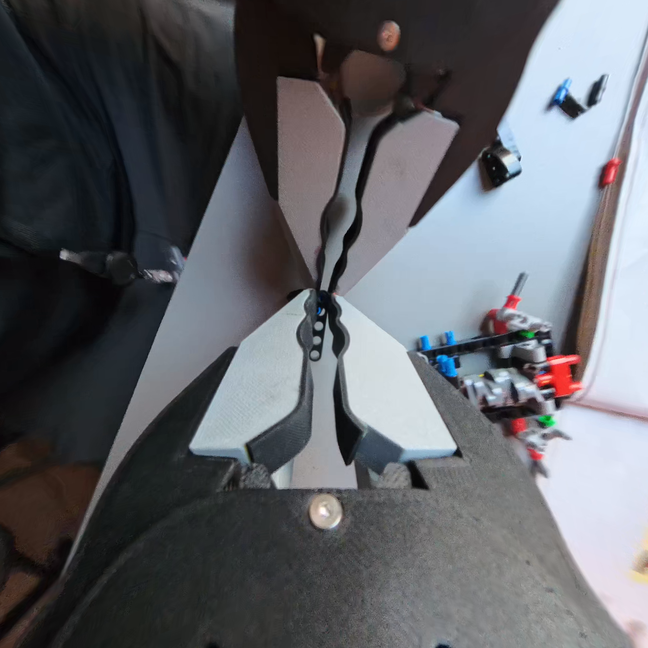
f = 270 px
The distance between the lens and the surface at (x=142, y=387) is 7.0 inches.
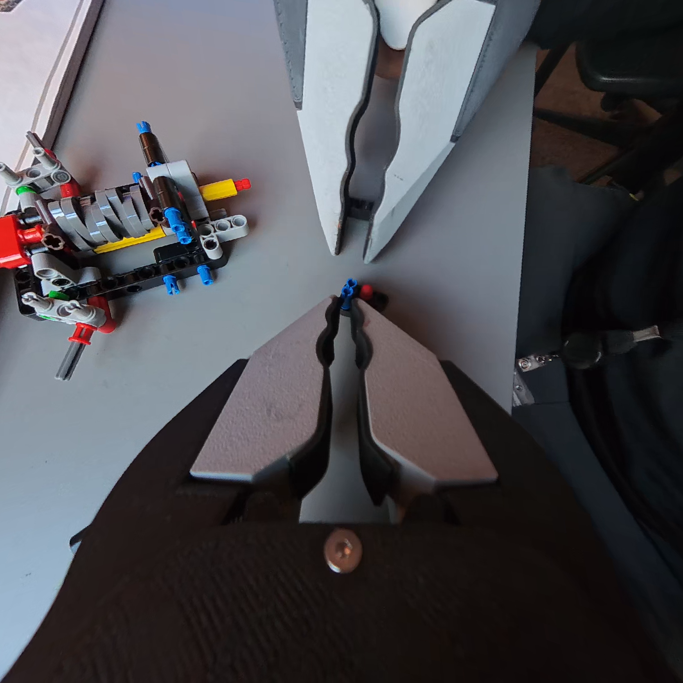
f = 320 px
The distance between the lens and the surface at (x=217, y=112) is 7.3 inches.
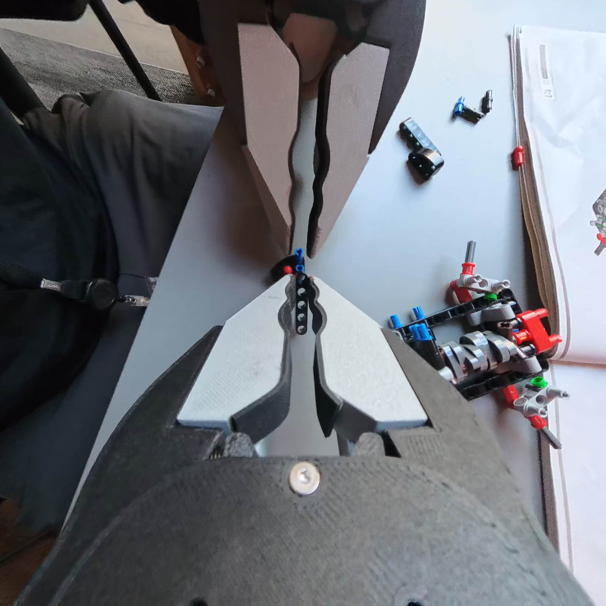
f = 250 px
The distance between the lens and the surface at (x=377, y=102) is 4.7 inches.
